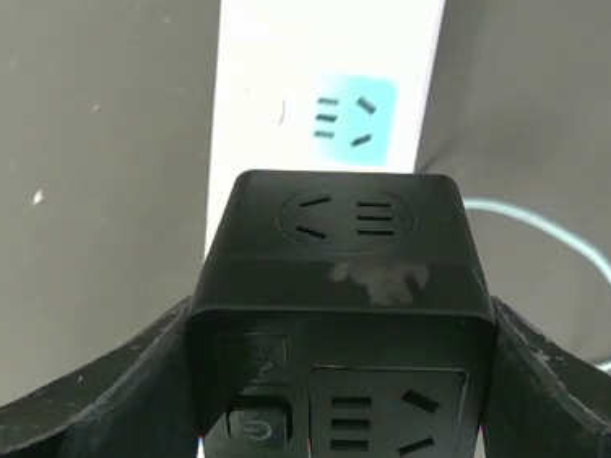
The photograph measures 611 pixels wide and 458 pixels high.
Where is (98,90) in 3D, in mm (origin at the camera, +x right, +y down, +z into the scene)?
(-86, -58, 274)

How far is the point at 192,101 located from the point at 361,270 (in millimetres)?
171

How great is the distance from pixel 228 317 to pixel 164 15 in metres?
0.180

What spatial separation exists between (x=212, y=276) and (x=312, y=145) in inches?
4.99

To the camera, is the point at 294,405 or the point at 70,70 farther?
the point at 70,70

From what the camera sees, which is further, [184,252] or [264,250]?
[184,252]

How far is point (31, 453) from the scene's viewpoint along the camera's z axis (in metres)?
0.067

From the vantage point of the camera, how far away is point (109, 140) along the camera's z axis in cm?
28.3

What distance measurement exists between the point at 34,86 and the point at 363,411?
8.60 inches

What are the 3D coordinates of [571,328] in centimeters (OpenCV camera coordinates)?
(12.9, 4.8, 29.9)

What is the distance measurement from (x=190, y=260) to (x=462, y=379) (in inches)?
7.88

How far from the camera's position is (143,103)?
27.5 centimetres

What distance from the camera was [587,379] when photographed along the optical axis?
0.093m

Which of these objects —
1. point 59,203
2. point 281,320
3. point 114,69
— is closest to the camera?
point 281,320

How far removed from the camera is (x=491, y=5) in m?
0.246

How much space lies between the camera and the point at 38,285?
314 millimetres

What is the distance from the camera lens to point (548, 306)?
11.62 inches

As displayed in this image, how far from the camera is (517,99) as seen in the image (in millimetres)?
260

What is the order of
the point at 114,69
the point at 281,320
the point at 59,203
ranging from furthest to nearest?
the point at 59,203 > the point at 114,69 > the point at 281,320

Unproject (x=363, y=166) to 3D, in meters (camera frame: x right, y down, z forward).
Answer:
(0.023, -0.024, 0.245)

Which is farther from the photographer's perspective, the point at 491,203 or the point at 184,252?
the point at 184,252

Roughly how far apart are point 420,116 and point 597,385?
0.164 m

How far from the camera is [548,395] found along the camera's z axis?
0.088 m
